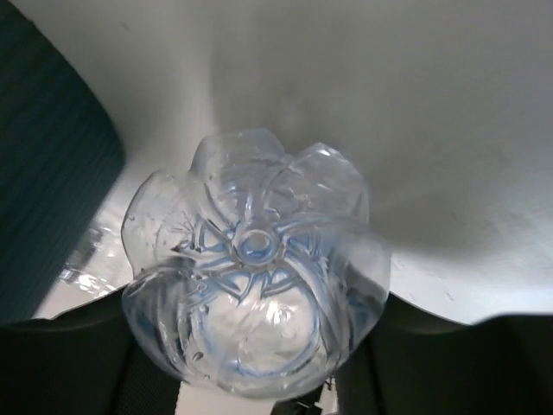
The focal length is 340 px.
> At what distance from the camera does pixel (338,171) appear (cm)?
10.2 cm.
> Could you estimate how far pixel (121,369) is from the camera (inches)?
2.8 in.
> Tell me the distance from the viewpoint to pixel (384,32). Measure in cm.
6.7 cm.
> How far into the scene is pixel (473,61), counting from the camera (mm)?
65 mm.
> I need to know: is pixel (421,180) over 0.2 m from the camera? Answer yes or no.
No.
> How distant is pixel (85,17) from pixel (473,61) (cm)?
9.9 cm.
